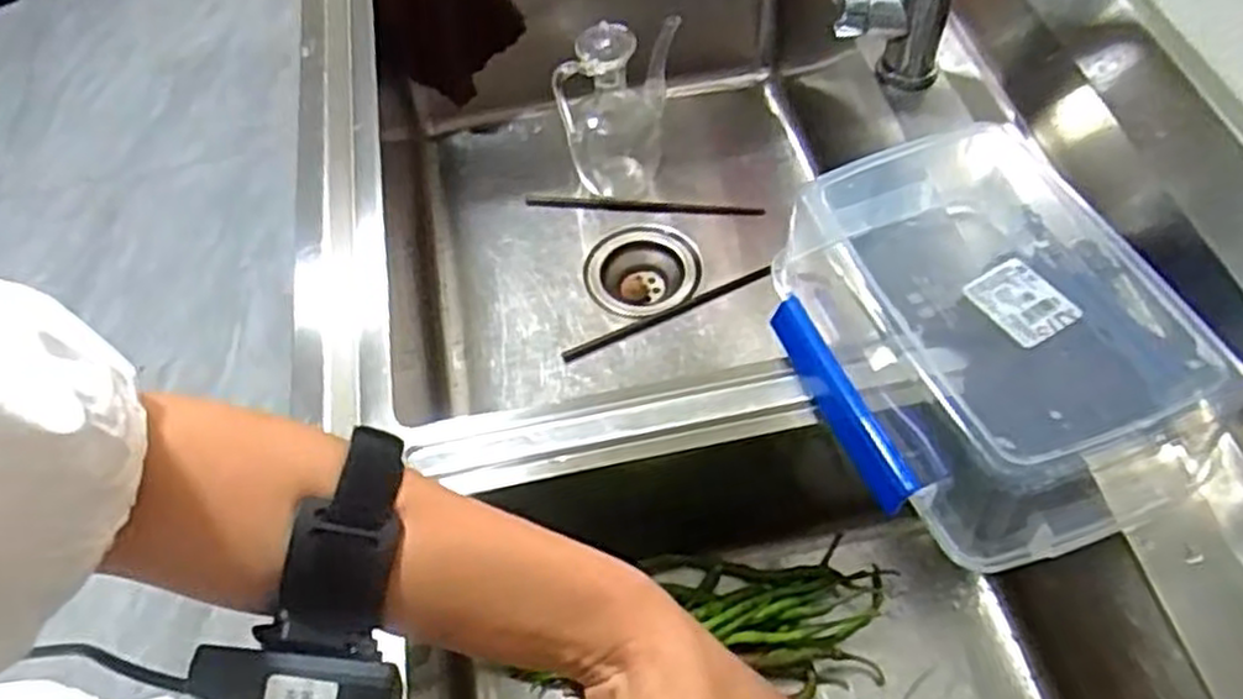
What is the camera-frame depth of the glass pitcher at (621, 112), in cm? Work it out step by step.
Opposite edges: (620, 23), (593, 195)
Physical size across the line of sight: about 17.1 cm
Size in the image = sqrt((620 - 593)^2 + (195 - 23)^2) = 174 px
Focal length: about 890 px
Distance = focal length * physical size / size in the image = 890 * 17.1 / 174 = 87.5 cm
